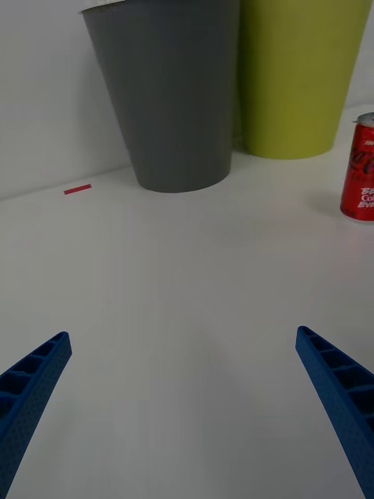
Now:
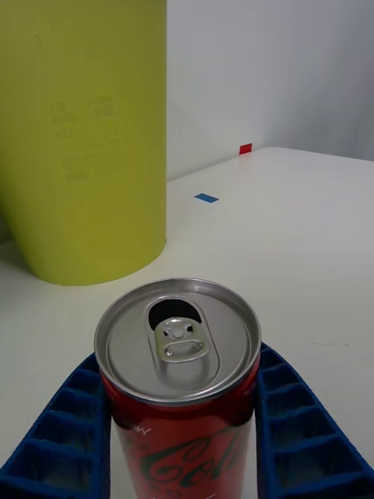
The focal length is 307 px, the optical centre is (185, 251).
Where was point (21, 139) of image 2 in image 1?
[284, 65]
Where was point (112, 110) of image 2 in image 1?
[335, 48]
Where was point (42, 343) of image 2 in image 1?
[272, 177]
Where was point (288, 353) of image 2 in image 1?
out of view
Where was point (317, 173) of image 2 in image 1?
out of view
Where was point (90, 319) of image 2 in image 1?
[295, 171]
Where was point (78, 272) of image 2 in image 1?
[285, 150]
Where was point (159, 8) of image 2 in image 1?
out of view
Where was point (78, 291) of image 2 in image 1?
[283, 162]
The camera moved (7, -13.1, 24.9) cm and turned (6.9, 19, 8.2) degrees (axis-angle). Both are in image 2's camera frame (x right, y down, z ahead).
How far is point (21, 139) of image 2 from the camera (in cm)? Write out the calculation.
Same point in image 1: (284, 65)
Lens distortion: small
With the camera's turn undone = (284, 65) rotated by (-6.9, -19, -8.2) degrees = (154, 114)
Disparity in x = 154 − 21 = 133 px
Pixels from centre = 154 − 185 = -31 px
Depth = (focal length × move right − pixels from centre × move ahead) ÷ disparity = (307 × 7 − (-31) × 24.9) ÷ 133 = (2149 − (-771.9)) ÷ 133 = 2920.9 ÷ 133 = 22.0 cm
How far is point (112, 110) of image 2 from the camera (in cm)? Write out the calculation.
Same point in image 1: (335, 48)
Lens distortion: small
With the camera's turn undone = (335, 48) rotated by (-6.9, -19, -8.2) degrees = (195, 101)
Disparity in x = 195 − 112 = 83 px
Pixels from centre = 195 − 185 = 10 px
Depth = (focal length × move right − pixels from centre × move ahead) ÷ disparity = (307 × 7 − 10 × 24.9) ÷ 83 = (2149 − 249) ÷ 83 = 1900 ÷ 83 = 22.9 cm
